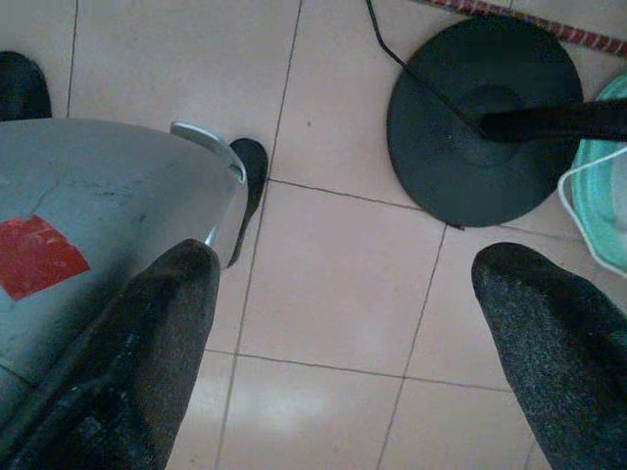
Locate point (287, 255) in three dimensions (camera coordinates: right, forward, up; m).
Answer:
(-0.042, 0.633, -0.039)

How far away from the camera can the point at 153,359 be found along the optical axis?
62 millimetres

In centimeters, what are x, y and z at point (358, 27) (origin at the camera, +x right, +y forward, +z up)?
(6.3, 56.1, 28.7)

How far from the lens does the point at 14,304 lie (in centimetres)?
8.1

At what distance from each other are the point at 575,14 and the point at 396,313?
0.521 meters

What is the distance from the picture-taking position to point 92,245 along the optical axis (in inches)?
3.84

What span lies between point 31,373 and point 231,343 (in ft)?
2.008

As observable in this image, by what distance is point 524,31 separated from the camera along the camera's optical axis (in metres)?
0.554

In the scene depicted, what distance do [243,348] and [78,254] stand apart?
0.606m

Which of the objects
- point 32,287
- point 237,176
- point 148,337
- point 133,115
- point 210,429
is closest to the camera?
point 148,337

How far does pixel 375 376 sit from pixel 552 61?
56.8 centimetres

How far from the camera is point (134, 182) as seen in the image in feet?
0.415

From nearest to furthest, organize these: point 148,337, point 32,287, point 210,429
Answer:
point 148,337, point 32,287, point 210,429

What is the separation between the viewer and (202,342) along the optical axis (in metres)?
0.088

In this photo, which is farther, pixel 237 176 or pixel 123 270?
pixel 237 176

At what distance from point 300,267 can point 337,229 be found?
0.086 meters

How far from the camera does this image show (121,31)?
1.758ft

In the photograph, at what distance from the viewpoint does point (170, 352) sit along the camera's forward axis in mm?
69

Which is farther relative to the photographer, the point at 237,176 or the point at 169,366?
the point at 237,176

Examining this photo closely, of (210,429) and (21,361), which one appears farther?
(210,429)

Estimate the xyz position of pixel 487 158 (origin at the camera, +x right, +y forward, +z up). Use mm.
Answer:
(261, 596, 109)

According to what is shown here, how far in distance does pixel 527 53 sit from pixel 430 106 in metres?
0.151

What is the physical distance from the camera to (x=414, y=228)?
25.11 inches
